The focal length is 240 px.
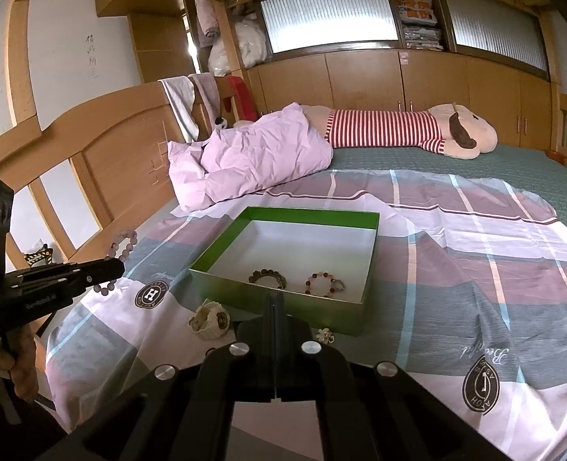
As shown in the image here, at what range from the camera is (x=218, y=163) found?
0.763 metres

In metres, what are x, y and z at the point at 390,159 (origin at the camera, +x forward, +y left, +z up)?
(0.828, -0.406, 0.267)

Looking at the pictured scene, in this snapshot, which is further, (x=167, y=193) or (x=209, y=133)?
(x=209, y=133)

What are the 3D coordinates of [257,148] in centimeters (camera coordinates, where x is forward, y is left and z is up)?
(75.1, 8.4, 26.6)

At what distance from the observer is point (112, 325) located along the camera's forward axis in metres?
0.368

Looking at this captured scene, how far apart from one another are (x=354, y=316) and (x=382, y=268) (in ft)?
0.490

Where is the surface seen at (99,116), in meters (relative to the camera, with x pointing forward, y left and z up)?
(0.482, 0.513, 0.329)

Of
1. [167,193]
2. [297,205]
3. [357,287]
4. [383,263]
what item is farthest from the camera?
[167,193]

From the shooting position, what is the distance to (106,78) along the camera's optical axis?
4.273 feet

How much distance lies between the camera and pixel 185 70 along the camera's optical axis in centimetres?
211.7

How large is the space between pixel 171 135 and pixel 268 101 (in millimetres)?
687

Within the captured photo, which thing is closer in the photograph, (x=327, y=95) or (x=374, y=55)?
(x=374, y=55)

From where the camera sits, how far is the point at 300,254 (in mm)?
464

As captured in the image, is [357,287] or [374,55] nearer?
[357,287]

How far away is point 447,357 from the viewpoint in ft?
0.743

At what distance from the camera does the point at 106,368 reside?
0.282 metres

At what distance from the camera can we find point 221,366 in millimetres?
68

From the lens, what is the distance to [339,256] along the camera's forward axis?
0.435 metres

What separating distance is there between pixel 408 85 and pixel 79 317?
1554mm

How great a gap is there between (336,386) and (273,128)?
2.769 feet

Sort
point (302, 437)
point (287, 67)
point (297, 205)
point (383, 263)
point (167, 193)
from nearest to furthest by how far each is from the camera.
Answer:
point (302, 437) < point (383, 263) < point (297, 205) < point (167, 193) < point (287, 67)

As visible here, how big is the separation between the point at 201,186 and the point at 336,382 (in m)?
0.706

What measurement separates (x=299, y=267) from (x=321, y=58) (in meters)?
1.133
